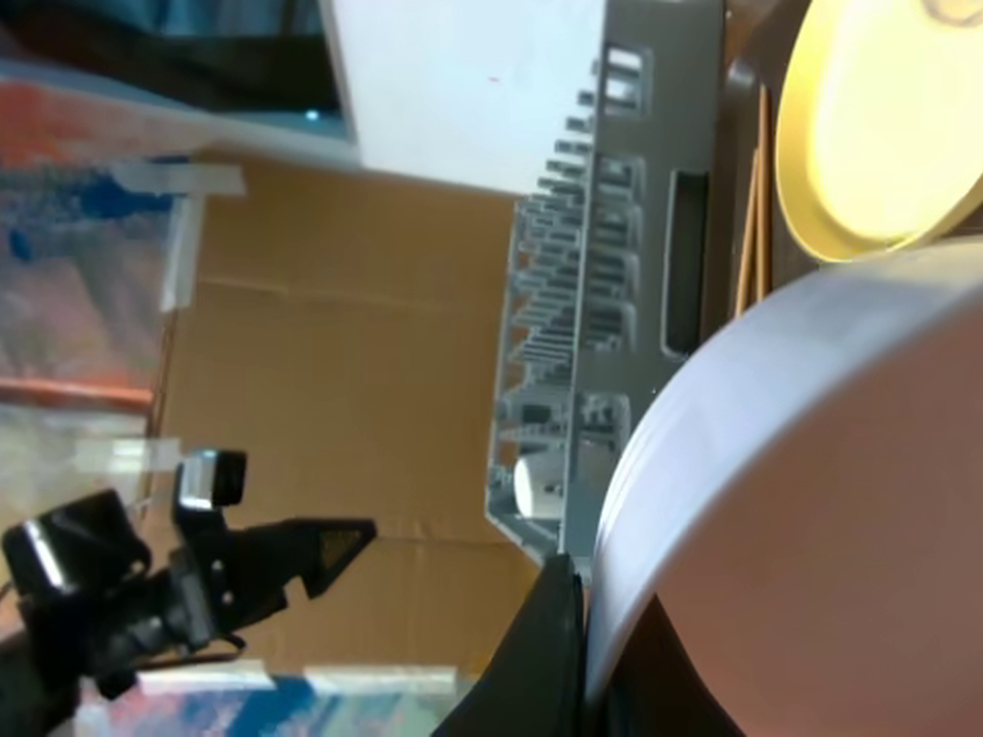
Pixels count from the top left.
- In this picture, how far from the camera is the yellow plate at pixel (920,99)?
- Approx. 11.6 inches.
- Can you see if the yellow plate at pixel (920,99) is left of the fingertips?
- No.
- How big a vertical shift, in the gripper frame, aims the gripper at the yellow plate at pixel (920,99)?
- 2.3 inches up.
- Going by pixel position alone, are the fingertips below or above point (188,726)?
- Above.
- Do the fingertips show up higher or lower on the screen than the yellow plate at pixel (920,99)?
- Lower.
